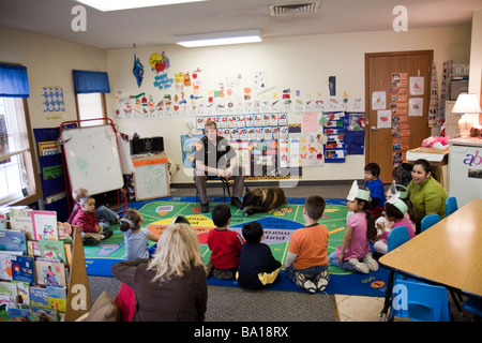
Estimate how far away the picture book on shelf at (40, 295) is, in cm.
265.4
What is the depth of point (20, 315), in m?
2.716
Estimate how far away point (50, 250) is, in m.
2.564
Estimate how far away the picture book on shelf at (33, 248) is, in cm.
260.0
